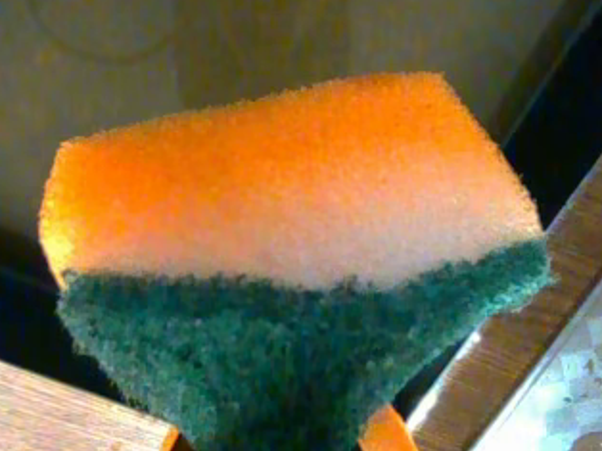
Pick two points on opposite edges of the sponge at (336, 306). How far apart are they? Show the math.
Physical size ~ 4.7 cm
Edges: (95, 358), (547, 261)
Size in pixels = sqrt((547 - 95)**2 + (358 - 261)**2) = 462 px
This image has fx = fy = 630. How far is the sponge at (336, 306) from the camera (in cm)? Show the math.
Depth = focal length * physical size / size in pixels = 630 * 4.7 / 462 = 6.4 cm
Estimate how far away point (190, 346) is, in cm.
6.0
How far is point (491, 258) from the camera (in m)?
0.061
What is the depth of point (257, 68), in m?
0.189
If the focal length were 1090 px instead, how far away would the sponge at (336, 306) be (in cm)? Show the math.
Depth = focal length * physical size / size in pixels = 1090 * 4.7 / 462 = 11.1 cm
